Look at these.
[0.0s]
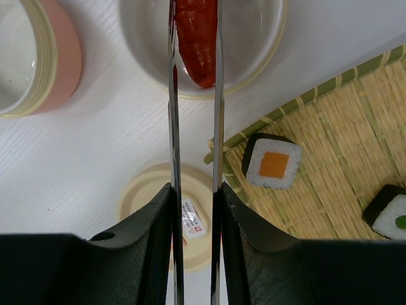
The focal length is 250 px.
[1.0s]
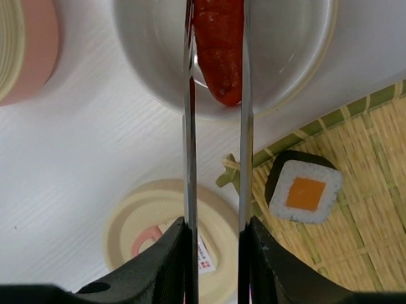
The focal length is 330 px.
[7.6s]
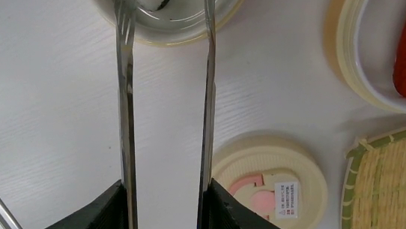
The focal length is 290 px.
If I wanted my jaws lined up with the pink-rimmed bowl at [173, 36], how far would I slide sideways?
It's 0.4 cm to the right.
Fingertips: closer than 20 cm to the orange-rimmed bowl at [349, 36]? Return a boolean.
true
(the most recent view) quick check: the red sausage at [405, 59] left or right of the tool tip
Right, no doubt.
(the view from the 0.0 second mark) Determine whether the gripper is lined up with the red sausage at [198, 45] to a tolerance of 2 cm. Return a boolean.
false
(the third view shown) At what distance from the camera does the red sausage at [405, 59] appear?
Approximately 18.7 cm.
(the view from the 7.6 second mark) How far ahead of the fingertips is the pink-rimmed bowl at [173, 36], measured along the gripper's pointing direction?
Around 9.5 cm forward.
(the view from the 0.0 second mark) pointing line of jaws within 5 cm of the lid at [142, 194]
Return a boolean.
false
